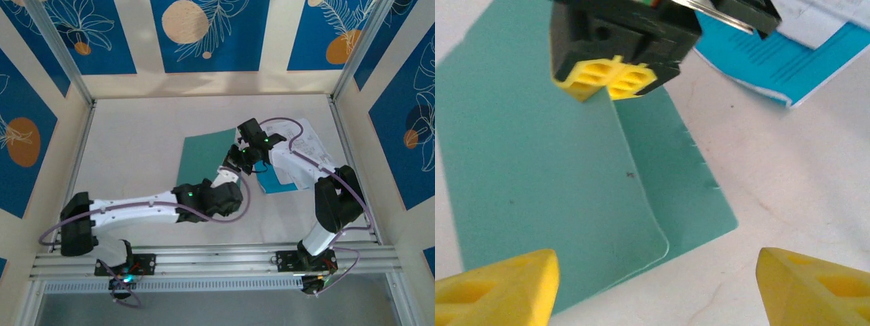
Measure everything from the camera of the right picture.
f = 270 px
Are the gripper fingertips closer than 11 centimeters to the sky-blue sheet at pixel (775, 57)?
no

